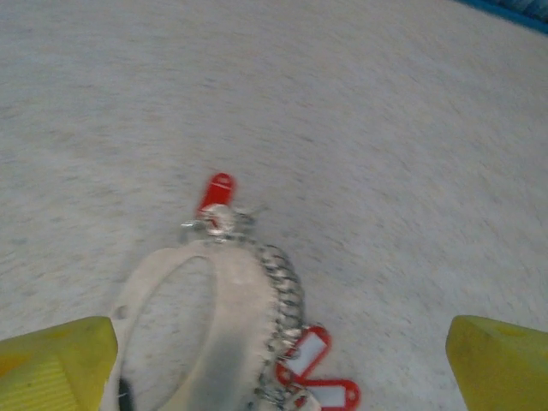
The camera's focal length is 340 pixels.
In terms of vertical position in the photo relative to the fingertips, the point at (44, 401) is further down.
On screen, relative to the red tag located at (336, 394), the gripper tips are higher.
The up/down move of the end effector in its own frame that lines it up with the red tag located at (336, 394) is 15.4 cm down.
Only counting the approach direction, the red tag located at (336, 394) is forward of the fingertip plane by 8.8 cm.
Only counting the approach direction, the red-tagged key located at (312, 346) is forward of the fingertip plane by 10.9 cm.
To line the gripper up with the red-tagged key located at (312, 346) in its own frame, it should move 2.6 cm to the right and 12.8 cm down.
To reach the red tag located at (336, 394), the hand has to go right.
